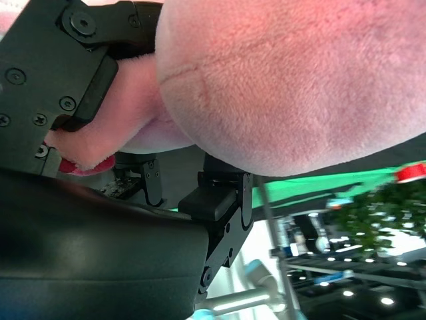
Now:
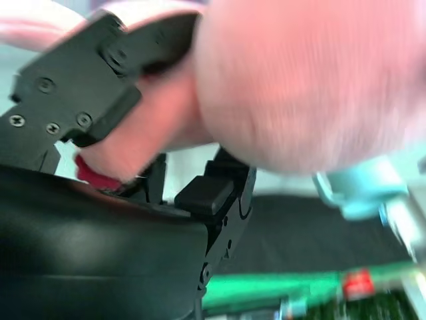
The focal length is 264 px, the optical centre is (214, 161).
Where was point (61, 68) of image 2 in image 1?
moved
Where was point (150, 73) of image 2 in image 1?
moved
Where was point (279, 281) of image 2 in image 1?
[339, 178]
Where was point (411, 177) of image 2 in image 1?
out of view
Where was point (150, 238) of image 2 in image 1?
on the gripper
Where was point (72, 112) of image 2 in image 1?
moved
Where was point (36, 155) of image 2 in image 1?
on the gripper
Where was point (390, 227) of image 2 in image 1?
out of view
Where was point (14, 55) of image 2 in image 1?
out of view
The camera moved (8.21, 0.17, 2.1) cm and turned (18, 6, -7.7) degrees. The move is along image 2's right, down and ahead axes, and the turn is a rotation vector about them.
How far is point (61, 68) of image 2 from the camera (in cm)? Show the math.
Same point in image 1: it moved, so can't triangulate
Depth ≈ 6.5 cm
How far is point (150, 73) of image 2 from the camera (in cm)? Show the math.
Same point in image 1: it moved, so can't triangulate
Depth ≈ 8.7 cm
